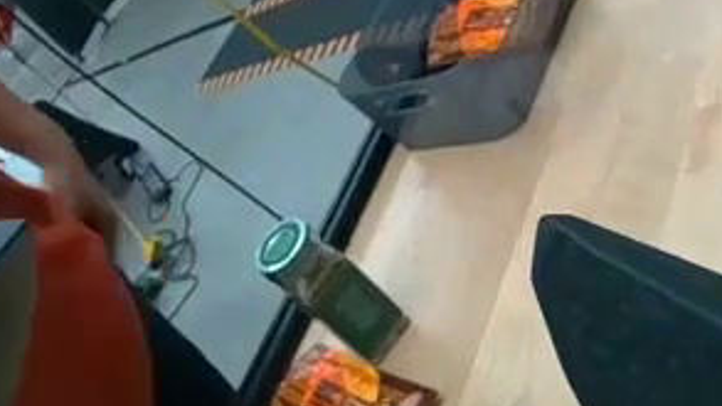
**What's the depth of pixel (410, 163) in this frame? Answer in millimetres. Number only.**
690

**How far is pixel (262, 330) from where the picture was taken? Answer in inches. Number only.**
86.1

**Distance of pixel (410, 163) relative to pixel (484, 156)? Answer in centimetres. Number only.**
7.5

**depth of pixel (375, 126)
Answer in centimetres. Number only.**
72.0

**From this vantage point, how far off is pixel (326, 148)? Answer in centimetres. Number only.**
259.5

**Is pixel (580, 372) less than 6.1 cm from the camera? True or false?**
False

